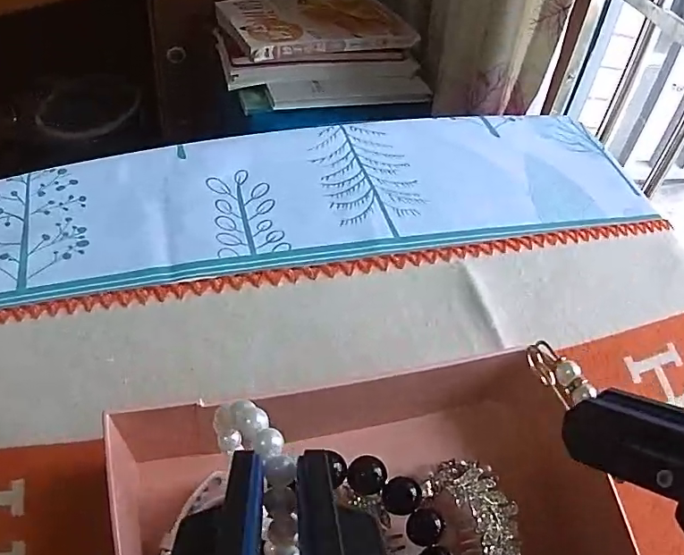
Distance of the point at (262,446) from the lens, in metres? 0.127 m
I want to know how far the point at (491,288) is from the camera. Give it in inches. 11.4 in
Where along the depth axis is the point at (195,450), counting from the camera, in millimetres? 200 mm
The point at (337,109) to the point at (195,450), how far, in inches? 23.1 in
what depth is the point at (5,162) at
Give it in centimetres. 103.8 cm
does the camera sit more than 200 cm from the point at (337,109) No
